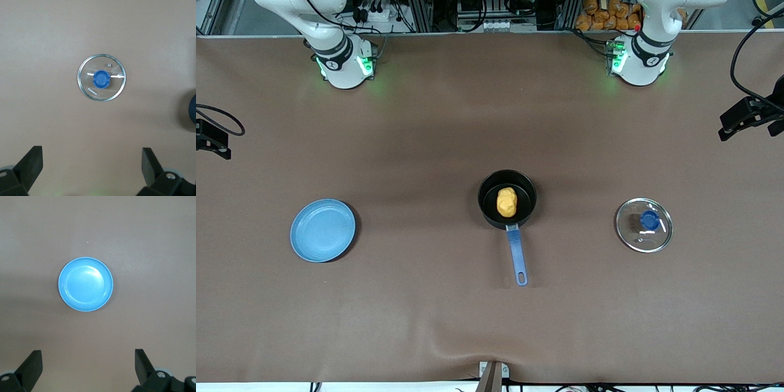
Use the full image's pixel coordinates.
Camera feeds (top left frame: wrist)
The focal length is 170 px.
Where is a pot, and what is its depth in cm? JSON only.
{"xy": [195, 113], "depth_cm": 59.3}
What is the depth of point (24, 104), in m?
0.635
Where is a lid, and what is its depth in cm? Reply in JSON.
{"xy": [101, 77], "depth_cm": 56.7}
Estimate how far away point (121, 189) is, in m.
0.691
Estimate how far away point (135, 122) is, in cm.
64.8
